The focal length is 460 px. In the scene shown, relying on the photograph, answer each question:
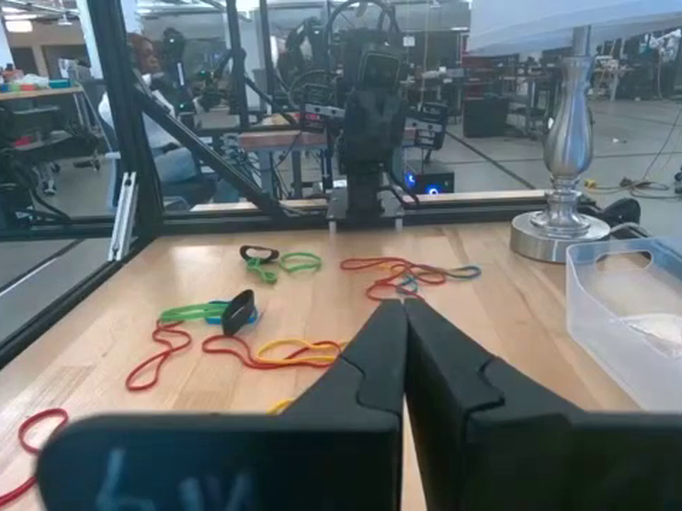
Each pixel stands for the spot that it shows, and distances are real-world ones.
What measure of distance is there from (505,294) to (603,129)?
486.3 centimetres

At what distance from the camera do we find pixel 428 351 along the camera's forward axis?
0.083 meters

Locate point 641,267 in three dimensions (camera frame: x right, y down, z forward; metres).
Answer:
(0.373, 0.015, 0.561)

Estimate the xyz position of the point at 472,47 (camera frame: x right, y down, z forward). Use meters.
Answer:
(0.161, -0.255, 0.558)

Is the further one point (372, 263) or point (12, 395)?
point (372, 263)

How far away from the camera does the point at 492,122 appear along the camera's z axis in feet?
15.193

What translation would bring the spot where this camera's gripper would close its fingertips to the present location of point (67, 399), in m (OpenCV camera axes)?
(-0.239, 0.101, 0.277)

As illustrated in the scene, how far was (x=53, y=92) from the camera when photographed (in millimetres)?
3382

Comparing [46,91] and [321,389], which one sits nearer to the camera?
[321,389]

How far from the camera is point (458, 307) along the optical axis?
1.624 ft

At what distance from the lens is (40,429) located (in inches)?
13.96

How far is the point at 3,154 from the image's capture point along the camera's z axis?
70.6 centimetres

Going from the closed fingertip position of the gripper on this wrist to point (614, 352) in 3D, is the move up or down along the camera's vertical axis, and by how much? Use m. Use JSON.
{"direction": "down", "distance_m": 0.059}

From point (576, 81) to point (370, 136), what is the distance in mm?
261

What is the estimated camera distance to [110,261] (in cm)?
66.9

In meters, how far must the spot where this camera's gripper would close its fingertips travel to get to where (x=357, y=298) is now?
0.421

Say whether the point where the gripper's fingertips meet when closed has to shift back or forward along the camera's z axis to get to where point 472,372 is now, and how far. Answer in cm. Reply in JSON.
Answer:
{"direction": "back", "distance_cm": 3.5}

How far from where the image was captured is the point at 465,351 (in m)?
0.083

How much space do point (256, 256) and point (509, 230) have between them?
387 millimetres

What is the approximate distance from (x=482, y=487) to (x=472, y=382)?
1.5cm

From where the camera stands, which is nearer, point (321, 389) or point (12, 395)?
point (321, 389)

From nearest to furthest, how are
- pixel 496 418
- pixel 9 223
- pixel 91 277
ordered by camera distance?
pixel 496 418, pixel 91 277, pixel 9 223

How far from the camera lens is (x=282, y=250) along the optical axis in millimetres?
685

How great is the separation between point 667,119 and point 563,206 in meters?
4.904

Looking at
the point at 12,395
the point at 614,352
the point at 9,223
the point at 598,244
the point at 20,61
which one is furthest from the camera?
the point at 20,61

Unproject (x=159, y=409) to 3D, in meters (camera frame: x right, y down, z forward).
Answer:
(-0.143, 0.122, 0.369)

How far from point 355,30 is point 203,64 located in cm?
245.0
